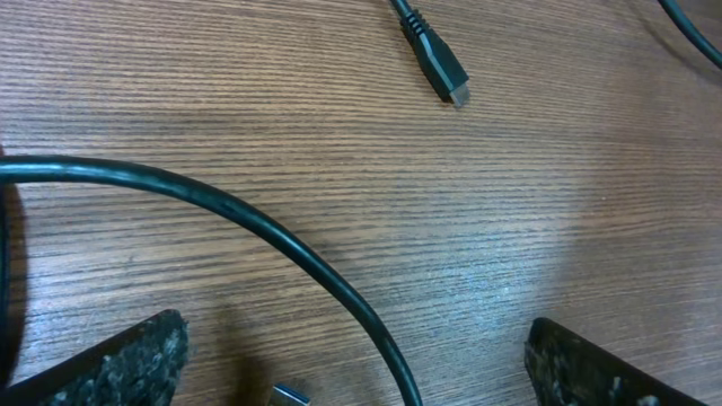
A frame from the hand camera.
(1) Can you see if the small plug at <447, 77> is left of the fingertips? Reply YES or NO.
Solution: NO
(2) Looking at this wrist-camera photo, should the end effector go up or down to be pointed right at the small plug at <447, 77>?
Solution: That's a move up.
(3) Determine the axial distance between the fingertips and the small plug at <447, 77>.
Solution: 9.3 centimeters forward.
